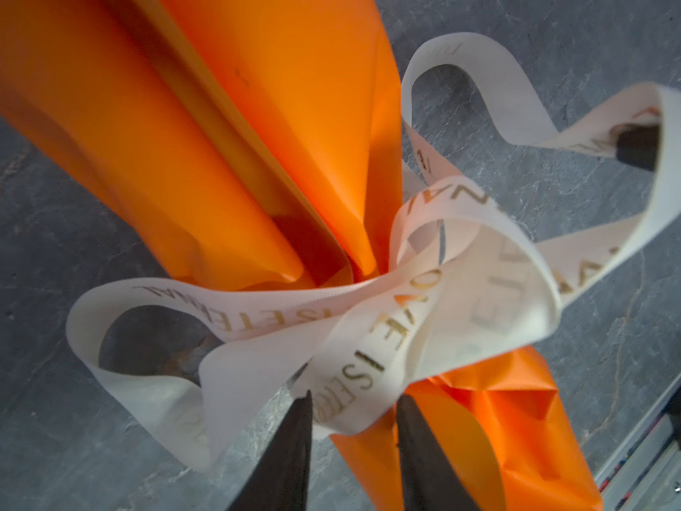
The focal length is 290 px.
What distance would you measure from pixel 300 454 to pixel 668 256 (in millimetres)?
372

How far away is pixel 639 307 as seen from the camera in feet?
0.820

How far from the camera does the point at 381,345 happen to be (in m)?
0.077

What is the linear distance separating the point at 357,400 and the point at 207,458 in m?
0.105

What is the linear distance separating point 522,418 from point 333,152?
124mm

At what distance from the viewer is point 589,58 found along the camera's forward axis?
225 mm

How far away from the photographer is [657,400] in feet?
0.857

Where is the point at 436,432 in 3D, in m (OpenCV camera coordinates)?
(0.031, 0.053, 0.092)

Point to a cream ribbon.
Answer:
(376,305)

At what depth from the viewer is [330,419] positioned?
3.77 inches

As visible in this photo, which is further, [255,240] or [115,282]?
[115,282]

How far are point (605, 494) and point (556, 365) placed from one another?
0.133 metres

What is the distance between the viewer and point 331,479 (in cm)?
16.7

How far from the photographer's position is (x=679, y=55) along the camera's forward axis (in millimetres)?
262

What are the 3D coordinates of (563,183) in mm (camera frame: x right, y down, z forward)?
(174, -52, 218)

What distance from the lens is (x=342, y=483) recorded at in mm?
169

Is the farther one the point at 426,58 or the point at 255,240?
the point at 426,58

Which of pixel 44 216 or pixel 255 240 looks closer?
pixel 255 240
